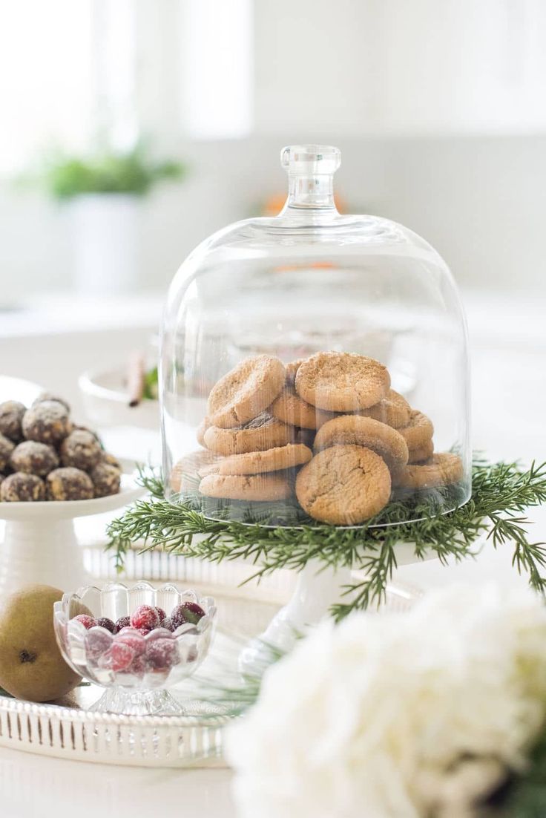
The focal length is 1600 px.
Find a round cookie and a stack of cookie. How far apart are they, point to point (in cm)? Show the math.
Round cookie: pixel (343, 485), depth ≈ 100.0 cm
Stack of cookie: pixel (313, 439), depth ≈ 102.6 cm
Offset in the image plane ≈ 3.4 cm
Depth offset = 102.6 - 100.0 = 2.6 cm
Total distance = sqrt(offset in the image plane^2 + depth offset^2) = sqrt(3.4^2 + 2.6^2) = 4.3 cm
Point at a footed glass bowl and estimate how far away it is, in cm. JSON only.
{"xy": [133, 646], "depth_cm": 101.2}
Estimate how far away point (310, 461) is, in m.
1.018
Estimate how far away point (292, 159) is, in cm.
110.2
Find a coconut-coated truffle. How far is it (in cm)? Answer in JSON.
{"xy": [47, 422], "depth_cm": 121.0}
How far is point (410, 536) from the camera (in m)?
0.998
